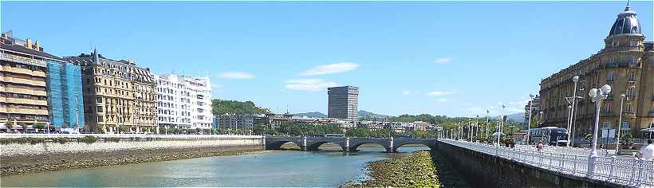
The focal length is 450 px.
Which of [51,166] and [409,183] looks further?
[51,166]

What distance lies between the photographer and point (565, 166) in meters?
22.1

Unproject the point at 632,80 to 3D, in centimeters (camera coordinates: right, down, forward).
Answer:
(4555, -196, 6706)

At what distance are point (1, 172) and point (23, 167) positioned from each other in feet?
13.0

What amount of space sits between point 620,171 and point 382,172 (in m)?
42.8

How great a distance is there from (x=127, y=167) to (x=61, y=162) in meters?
8.28

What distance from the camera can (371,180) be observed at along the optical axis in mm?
50844

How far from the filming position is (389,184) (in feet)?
148

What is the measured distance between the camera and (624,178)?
16.7m

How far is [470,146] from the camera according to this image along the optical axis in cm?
5503

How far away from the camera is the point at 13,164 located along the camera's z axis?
176 feet

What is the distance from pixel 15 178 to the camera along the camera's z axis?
4741 centimetres

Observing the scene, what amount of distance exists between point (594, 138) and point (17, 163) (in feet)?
198

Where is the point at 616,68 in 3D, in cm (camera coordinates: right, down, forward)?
(4350, -389, 6756)

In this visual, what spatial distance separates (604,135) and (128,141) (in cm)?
7115

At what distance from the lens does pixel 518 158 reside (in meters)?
30.4

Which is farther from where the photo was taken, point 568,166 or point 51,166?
point 51,166

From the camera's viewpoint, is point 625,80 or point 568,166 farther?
point 625,80

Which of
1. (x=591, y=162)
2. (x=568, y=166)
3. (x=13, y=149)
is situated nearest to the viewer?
(x=591, y=162)

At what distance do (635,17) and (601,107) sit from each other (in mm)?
15080

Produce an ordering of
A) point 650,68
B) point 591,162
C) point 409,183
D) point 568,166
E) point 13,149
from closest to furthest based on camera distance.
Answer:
point 591,162 < point 568,166 < point 409,183 < point 13,149 < point 650,68

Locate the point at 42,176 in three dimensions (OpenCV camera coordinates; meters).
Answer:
(-31.69, 9.20, 50.19)

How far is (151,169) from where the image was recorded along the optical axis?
63.0m
